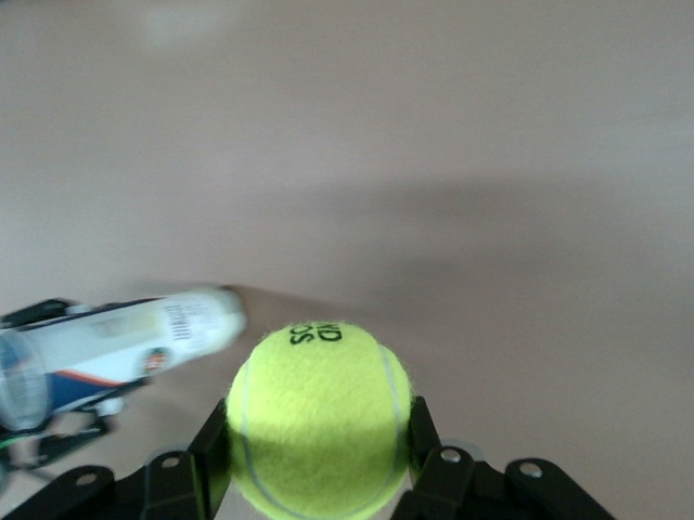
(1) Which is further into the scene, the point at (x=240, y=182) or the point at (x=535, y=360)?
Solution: point at (x=240, y=182)
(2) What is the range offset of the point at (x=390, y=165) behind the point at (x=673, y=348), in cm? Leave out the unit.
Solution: 7.4
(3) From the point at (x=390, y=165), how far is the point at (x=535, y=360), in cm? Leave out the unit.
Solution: 20.0
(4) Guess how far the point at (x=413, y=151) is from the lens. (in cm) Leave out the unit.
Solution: 35.2
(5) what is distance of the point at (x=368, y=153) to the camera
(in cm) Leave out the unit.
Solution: 37.1
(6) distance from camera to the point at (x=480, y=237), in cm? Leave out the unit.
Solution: 33.8
